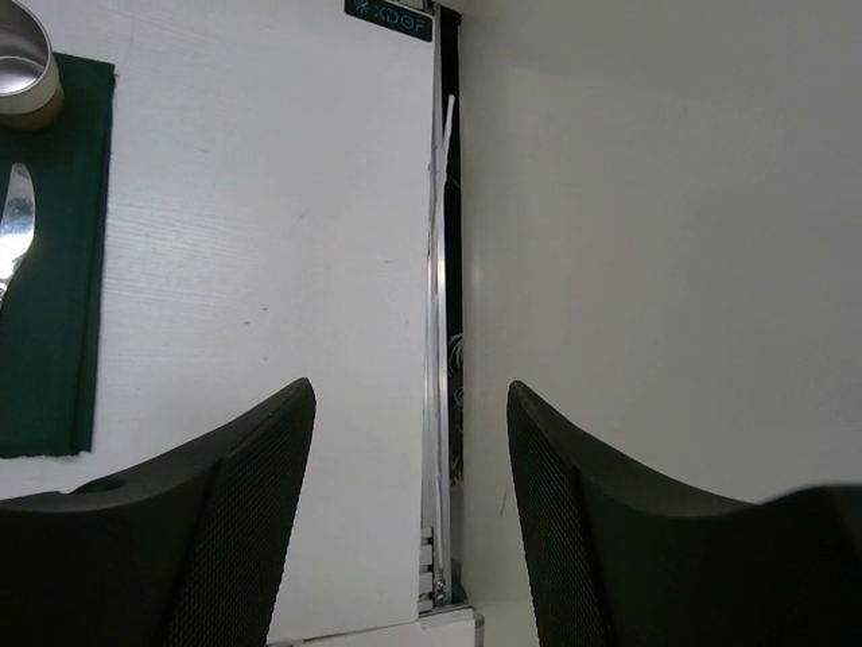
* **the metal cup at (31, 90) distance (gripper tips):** 435 mm.
